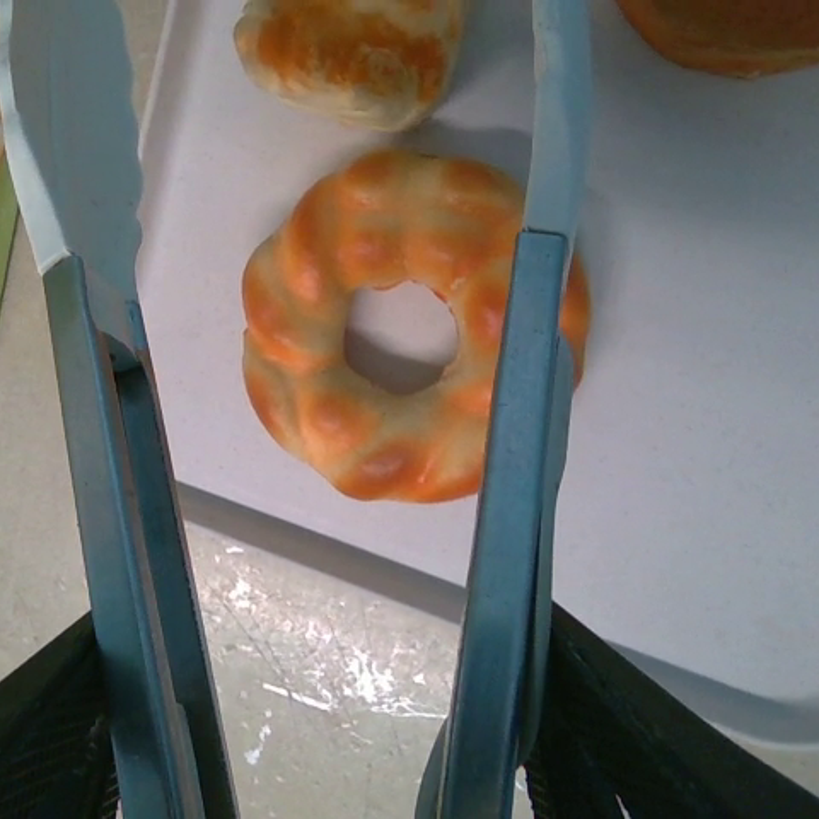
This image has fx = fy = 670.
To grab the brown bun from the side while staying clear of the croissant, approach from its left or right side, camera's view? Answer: Right.
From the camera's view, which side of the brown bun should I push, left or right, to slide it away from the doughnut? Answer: Left.
